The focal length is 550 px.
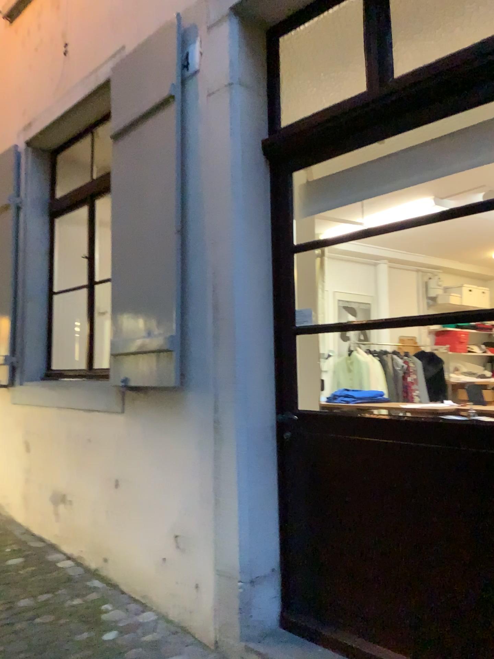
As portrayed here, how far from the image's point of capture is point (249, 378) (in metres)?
2.31

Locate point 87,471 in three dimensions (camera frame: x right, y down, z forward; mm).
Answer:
(-924, 867, 3195)

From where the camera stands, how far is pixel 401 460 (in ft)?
6.46

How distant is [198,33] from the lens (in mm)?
2580

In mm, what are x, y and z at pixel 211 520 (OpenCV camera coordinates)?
(-153, 862, 2391)

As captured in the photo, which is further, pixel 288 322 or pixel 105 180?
pixel 105 180

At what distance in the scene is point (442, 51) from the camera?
1.95 m

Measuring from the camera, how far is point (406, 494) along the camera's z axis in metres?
1.95

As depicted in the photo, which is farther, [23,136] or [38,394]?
[23,136]

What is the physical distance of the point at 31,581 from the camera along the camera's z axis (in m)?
2.88

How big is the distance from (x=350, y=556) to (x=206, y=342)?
105 centimetres

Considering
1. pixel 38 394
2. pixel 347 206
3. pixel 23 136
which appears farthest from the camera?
pixel 23 136

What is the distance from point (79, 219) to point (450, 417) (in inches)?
117

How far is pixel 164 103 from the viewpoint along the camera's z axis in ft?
8.69

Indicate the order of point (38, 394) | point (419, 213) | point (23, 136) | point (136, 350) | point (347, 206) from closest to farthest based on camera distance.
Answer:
point (419, 213), point (347, 206), point (136, 350), point (38, 394), point (23, 136)

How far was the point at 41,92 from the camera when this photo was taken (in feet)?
13.1

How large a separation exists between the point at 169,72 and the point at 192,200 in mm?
661

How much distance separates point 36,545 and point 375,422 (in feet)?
7.97

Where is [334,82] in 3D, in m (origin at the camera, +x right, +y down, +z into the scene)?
(0.37, -1.01, 2.30)

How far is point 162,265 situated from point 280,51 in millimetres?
1124

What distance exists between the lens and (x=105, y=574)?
2949 millimetres

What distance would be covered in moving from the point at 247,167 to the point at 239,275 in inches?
19.0

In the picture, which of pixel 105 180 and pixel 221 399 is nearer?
pixel 221 399
